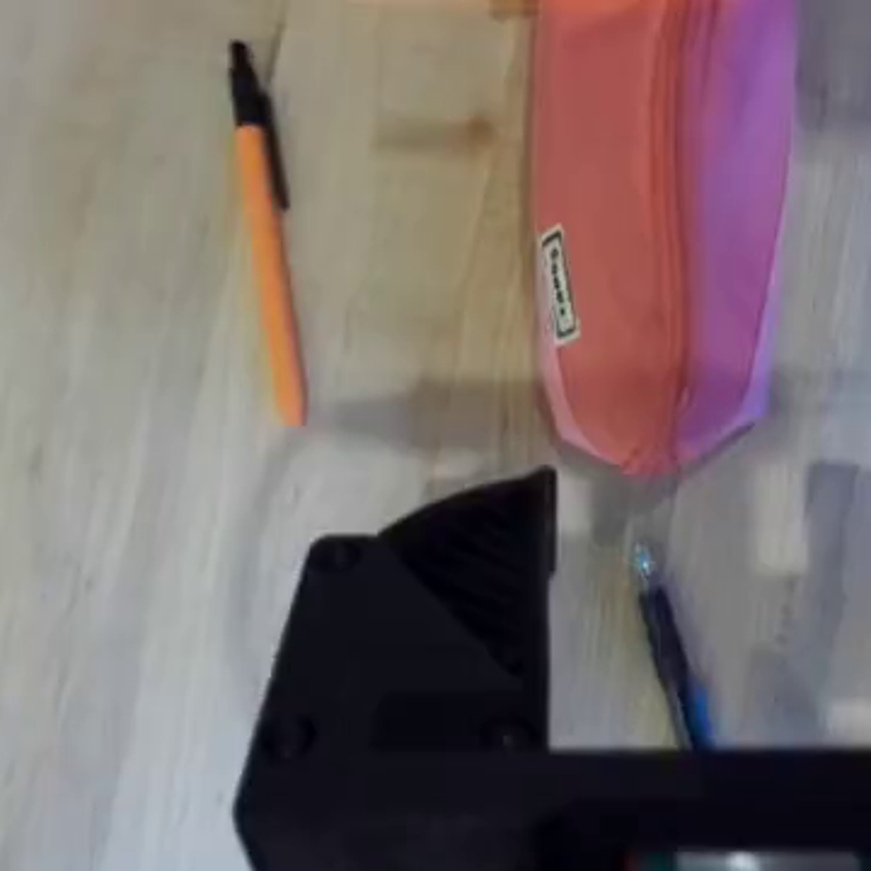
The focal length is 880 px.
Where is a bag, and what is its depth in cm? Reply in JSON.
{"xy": [666, 73], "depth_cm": 24.8}
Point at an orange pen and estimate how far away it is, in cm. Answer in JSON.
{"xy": [262, 182], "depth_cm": 32.8}
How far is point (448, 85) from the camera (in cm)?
33.7
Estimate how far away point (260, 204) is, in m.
0.328
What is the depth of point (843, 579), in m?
0.325
